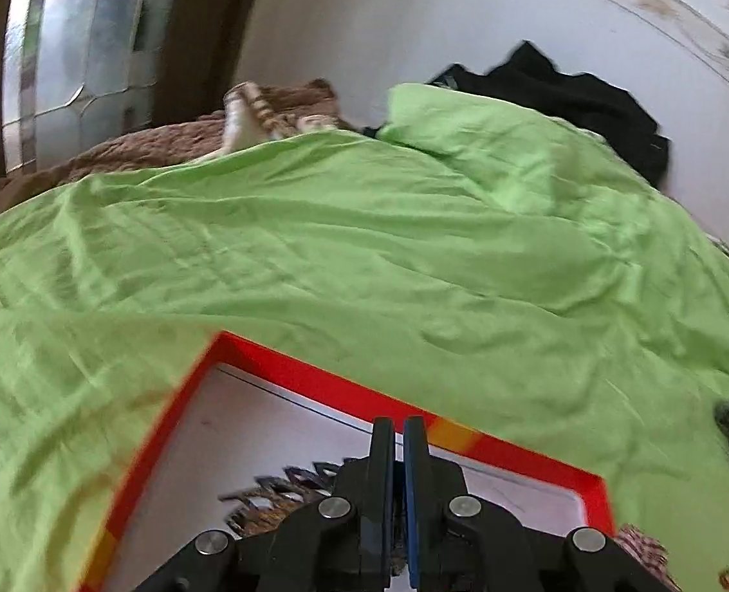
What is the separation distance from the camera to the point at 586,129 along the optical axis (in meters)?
0.49

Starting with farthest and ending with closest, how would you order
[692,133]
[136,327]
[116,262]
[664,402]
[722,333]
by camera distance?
[692,133] > [722,333] > [664,402] > [116,262] > [136,327]

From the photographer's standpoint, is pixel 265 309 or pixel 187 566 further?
pixel 265 309

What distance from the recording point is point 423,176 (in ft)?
1.46

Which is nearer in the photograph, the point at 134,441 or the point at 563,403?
the point at 134,441

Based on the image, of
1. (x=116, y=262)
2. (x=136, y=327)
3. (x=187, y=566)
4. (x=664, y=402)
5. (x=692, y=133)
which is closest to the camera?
(x=187, y=566)

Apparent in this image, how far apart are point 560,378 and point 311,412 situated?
23.9 centimetres

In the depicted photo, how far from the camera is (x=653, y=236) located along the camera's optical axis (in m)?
0.42

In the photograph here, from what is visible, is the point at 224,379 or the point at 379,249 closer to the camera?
the point at 224,379

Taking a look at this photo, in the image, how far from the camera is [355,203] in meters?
0.40

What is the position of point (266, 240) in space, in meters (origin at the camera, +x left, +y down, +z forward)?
(0.084, -0.048, 0.327)

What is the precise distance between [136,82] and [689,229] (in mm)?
1046

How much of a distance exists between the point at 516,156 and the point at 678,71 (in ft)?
1.57

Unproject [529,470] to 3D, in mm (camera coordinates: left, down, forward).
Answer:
(-104, 111, 218)

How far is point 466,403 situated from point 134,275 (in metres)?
0.24

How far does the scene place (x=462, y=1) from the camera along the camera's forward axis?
638 millimetres

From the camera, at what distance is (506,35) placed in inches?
25.06

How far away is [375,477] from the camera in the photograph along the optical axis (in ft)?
0.29

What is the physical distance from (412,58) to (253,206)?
0.63 m

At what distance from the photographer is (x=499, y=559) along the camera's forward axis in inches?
2.20

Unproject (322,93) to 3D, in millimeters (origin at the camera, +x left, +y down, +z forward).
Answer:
(75, -335, 592)

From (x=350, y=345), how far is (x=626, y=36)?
0.79m

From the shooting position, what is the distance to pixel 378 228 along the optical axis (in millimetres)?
382
